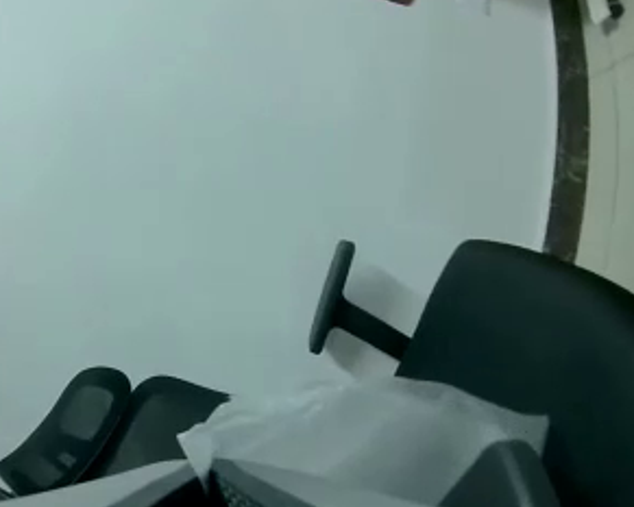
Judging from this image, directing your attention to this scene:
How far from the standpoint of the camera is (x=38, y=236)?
2.148 feet

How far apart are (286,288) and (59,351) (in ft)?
2.072

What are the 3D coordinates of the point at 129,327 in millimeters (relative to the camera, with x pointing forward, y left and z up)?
(689, 447, -178)

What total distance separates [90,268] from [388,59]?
0.899 m

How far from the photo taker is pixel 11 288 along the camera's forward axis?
2.095 ft

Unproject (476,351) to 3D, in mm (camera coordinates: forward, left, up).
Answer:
(515, -257, -147)

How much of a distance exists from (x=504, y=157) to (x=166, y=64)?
2.814ft

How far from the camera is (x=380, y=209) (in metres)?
0.776

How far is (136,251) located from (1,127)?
60.1 centimetres

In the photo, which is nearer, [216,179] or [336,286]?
[336,286]

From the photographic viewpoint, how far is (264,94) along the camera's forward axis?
74.4 centimetres

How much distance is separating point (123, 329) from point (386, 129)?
31.30 inches

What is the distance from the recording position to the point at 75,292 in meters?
0.669

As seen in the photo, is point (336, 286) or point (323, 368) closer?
point (336, 286)

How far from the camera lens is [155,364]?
27.44 inches

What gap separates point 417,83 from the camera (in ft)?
2.583

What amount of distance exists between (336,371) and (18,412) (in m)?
0.944

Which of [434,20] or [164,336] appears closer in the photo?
[164,336]

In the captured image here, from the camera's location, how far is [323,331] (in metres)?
0.672

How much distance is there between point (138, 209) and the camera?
0.699 m

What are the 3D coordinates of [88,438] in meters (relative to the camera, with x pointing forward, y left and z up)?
(0.451, 0.410, -0.352)
